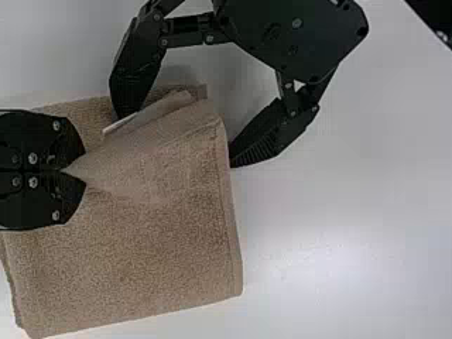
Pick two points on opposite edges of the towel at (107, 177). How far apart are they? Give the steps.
Physical size ≈ 18.9 cm
Edges: (95, 97), (130, 319)
Size in pixels = sqrt((130 - 95)^2 + (319 - 97)^2) = 225 px
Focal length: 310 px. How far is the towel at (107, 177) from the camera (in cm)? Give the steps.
Depth = focal length * physical size / size in pixels = 310 * 18.9 / 225 = 26.0 cm
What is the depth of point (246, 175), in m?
0.30
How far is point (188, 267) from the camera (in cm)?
25.8
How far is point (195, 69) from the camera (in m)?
0.27
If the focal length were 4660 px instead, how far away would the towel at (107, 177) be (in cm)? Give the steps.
Depth = focal length * physical size / size in pixels = 4660 * 18.9 / 225 = 391.4 cm
